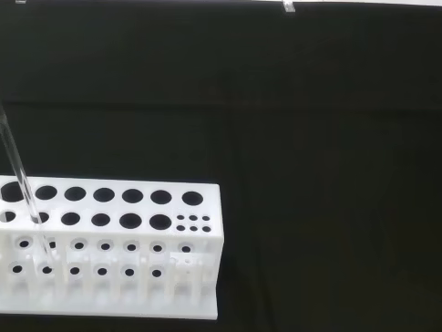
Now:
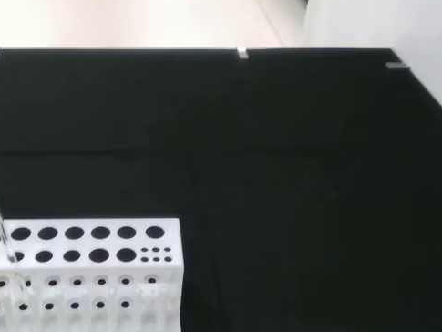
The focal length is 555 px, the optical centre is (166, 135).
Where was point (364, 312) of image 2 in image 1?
[421, 296]
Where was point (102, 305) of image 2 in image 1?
[131, 272]
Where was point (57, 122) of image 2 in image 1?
[87, 74]
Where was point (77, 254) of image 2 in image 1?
[107, 218]
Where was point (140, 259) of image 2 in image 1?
[176, 227]
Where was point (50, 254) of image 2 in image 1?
[77, 217]
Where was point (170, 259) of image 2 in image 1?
[209, 229]
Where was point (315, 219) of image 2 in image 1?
[367, 190]
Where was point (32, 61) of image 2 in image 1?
[62, 7]
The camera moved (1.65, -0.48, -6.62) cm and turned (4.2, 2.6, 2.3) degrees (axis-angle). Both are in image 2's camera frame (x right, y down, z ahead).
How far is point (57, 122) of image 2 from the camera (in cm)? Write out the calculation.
In image 1: (87, 74)
Lens distortion: small
With the camera's turn undone = (87, 74) rotated by (-4.2, -2.6, -2.3) degrees = (60, 118)
Parallax in y = 118 − 122 = -4 px, too small to triangulate
Depth by eye ≈ 92.7 cm
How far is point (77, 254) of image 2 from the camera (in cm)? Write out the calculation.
In image 1: (107, 218)
Lens distortion: small
With the camera's turn undone = (107, 218) rotated by (-4.2, -2.6, -2.3) degrees = (85, 264)
Parallax in y = 264 − 254 = 10 px
Pixels from centre = 264 − 135 = 129 px
Depth = (focal length × move down − pixels from centre × move ahead) / parallax = (555 × (-0.48) − 129 × (-6.62)) / 10 = (-266.4 − (-853.98)) / 10 = 587.58 / 10 = 58.8 cm
